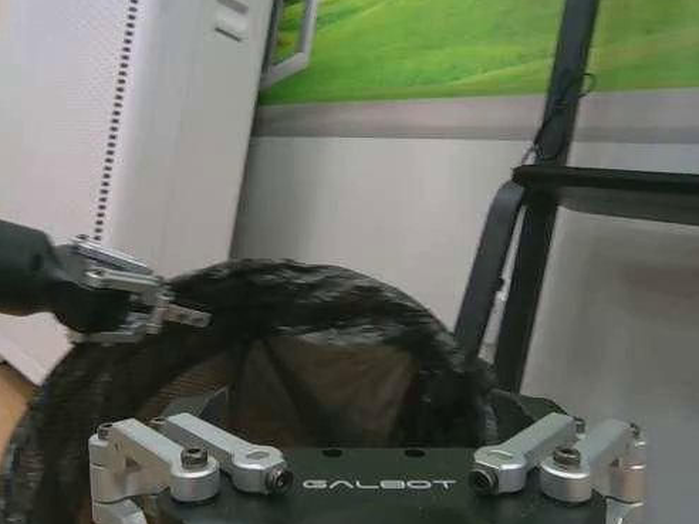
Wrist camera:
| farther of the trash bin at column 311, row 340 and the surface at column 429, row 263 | the surface at column 429, row 263 |
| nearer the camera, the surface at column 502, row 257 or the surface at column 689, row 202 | the surface at column 689, row 202 |
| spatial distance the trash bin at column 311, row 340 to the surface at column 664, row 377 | 72.9 centimeters |
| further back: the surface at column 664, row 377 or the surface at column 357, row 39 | the surface at column 357, row 39 |
